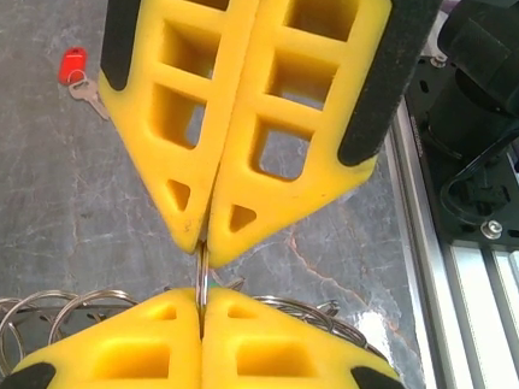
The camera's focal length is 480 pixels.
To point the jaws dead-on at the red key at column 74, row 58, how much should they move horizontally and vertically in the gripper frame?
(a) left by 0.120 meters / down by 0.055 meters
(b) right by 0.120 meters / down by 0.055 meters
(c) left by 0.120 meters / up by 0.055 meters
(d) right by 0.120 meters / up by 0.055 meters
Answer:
a
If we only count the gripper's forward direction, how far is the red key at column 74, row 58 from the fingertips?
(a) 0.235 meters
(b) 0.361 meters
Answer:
b
